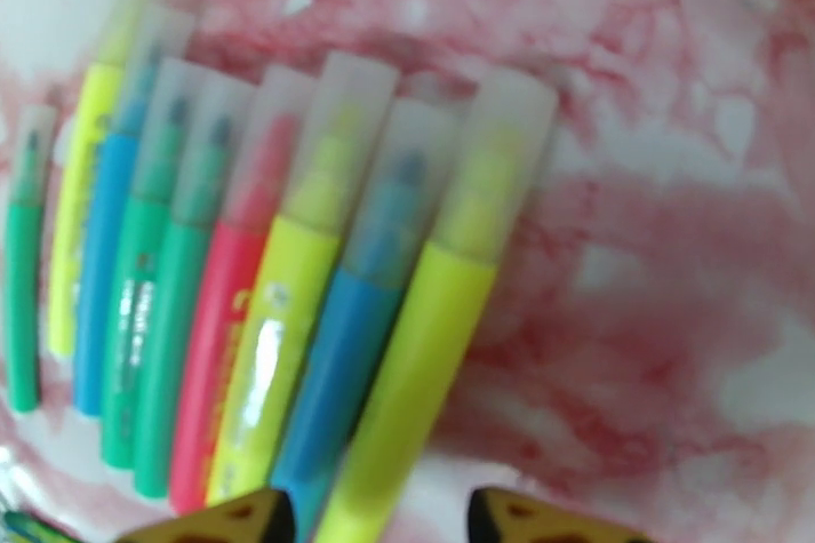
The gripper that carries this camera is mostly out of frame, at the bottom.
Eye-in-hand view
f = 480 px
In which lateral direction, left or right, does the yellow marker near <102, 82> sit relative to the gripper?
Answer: Left.
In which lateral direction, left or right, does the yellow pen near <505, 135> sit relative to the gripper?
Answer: Right.
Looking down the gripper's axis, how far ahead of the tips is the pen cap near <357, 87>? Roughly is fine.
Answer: 4cm.
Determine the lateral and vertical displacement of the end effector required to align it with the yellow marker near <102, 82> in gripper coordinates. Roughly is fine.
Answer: Left: 8cm and up: 8cm.
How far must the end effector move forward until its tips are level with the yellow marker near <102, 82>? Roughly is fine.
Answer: 6cm.
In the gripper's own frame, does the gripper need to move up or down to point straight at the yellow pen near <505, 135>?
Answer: Up.
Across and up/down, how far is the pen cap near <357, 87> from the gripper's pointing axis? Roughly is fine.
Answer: Left: 1cm and up: 8cm.
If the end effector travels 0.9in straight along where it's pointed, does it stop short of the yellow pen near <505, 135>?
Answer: Yes.
